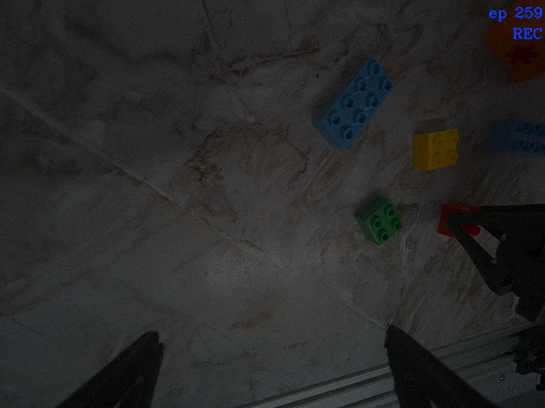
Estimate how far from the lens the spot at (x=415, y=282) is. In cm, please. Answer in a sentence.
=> The spot at (x=415, y=282) sits about 26.8 cm away.
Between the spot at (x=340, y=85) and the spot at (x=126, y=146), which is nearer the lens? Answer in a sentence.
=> The nearer one is the spot at (x=126, y=146).
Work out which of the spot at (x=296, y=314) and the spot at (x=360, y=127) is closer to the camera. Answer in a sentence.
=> The spot at (x=360, y=127) is closer to the camera.
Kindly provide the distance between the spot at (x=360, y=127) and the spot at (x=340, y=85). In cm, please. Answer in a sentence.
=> I'd say 4.1 cm.
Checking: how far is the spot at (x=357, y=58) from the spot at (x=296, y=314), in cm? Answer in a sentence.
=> That's roughly 23.7 cm.
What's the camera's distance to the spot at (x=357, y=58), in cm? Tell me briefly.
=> Estimated at 20.3 cm.
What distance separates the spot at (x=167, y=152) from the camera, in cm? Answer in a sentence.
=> I'd say 18.5 cm.
